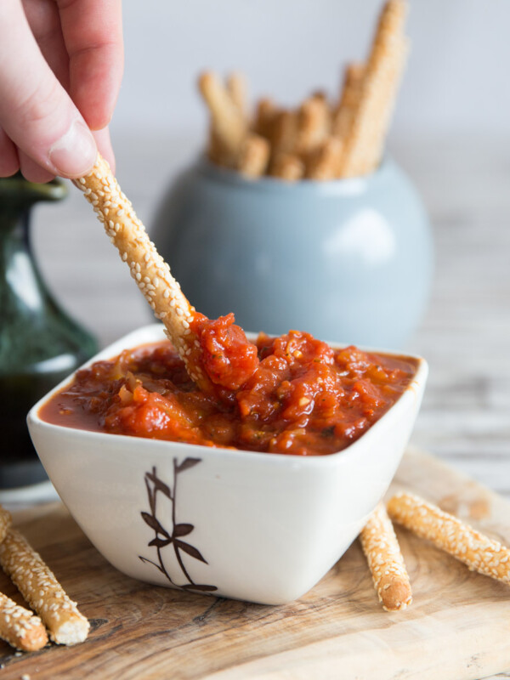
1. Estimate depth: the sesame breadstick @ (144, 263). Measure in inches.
15.7 inches
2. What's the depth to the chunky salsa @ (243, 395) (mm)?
392 millimetres
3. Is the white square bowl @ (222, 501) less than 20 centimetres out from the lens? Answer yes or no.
no
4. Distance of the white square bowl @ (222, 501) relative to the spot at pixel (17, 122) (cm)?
12.0 centimetres
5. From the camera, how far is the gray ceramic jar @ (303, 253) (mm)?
569 millimetres
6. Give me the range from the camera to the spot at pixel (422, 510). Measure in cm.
44.0 centimetres
